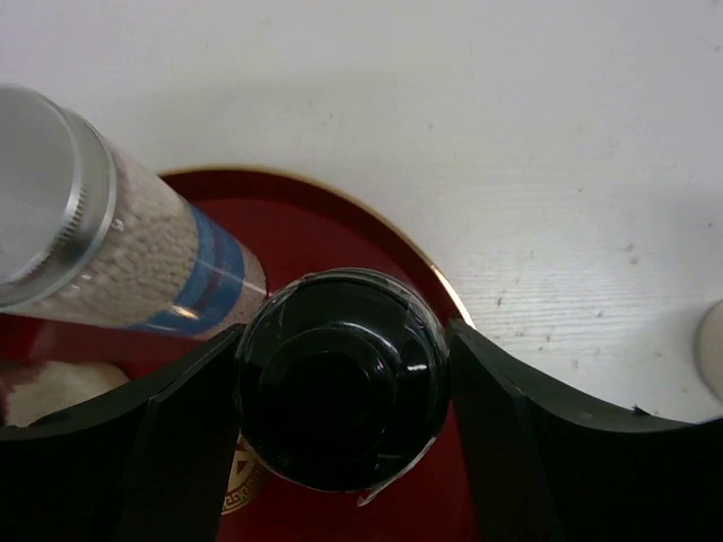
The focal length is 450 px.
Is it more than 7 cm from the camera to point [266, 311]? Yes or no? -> Yes
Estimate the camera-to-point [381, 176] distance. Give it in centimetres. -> 26 cm
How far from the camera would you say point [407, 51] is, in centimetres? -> 28 cm
